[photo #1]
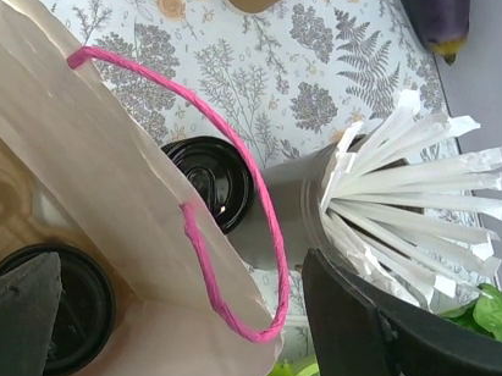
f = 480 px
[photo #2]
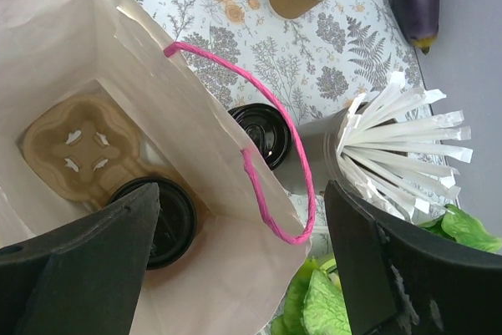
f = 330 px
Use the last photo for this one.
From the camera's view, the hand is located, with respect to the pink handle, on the right.
